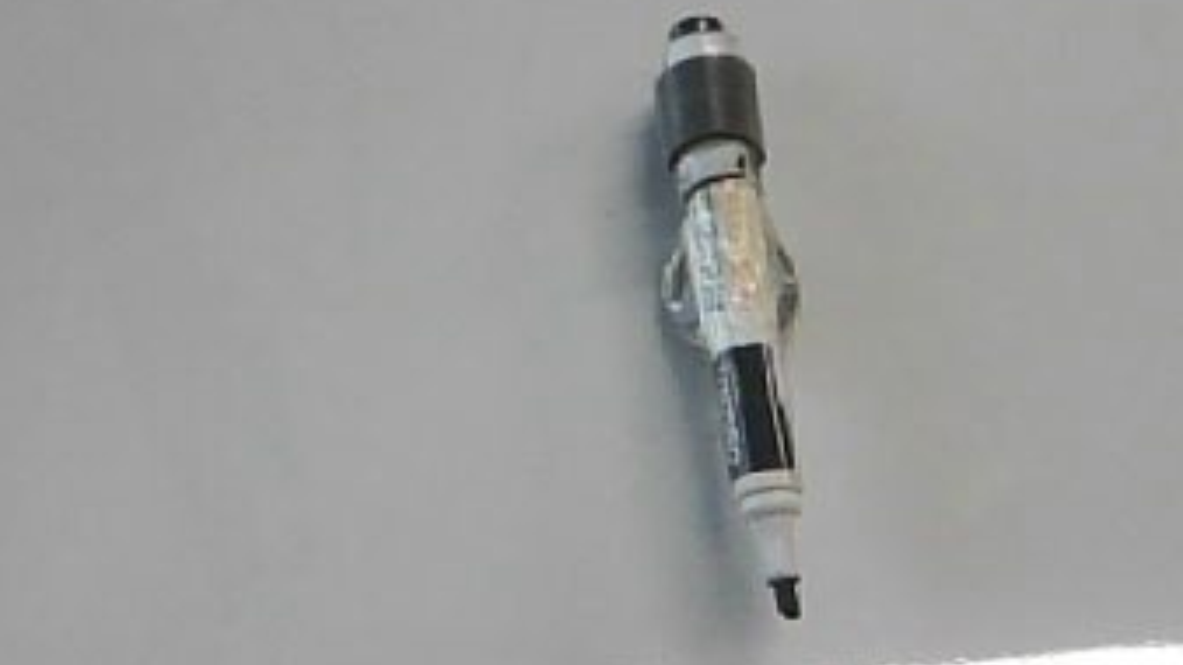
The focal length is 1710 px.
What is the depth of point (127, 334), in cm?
40.0
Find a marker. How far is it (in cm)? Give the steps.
Pixel: (726, 302)
Edges: (695, 15), (767, 588)
Apparent size = √((767 − 695)² + (588 − 15)²) = 578 px
Real size ≈ 13.0 cm
Distance from the camera = focal length × real size / apparent size = 1710 × 13.0 / 578 = 38.5 cm
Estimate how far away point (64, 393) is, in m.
0.397
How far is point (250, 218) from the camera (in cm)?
40.5
